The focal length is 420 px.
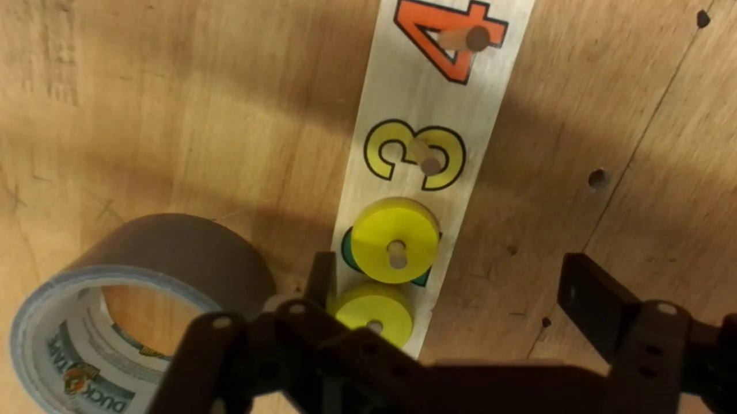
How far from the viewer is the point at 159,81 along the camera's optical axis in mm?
169

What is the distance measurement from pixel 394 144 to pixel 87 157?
131 millimetres

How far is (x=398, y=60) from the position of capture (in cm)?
16.7

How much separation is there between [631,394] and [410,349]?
0.495 ft

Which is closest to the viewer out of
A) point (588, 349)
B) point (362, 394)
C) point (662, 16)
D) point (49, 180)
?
point (362, 394)

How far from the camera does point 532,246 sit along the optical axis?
19.9 centimetres

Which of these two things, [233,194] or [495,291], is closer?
[233,194]

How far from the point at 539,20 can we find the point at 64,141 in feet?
0.653

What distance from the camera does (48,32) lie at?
0.162 metres

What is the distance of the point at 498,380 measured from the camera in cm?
9.1

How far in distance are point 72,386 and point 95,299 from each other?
3.9cm

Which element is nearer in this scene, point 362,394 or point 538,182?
point 362,394

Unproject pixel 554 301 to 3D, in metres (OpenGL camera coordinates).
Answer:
(0.092, -0.046, -0.211)

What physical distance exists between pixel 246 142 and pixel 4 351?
17.4 centimetres

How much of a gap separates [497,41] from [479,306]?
0.124 meters

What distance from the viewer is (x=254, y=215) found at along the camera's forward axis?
19.1 cm

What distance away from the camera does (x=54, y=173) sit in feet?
0.599

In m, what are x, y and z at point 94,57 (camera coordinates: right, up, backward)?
(-0.108, 0.060, -0.165)

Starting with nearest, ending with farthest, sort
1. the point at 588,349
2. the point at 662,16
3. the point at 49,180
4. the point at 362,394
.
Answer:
the point at 362,394 < the point at 662,16 < the point at 49,180 < the point at 588,349

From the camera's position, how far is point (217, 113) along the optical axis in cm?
17.4

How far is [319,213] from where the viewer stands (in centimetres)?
19.1

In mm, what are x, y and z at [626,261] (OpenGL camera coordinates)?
(123, -25, -203)
